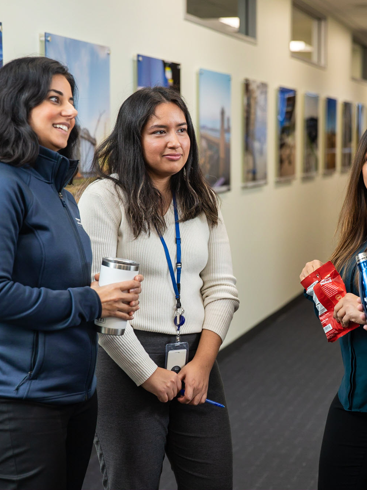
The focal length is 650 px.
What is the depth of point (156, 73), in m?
3.787
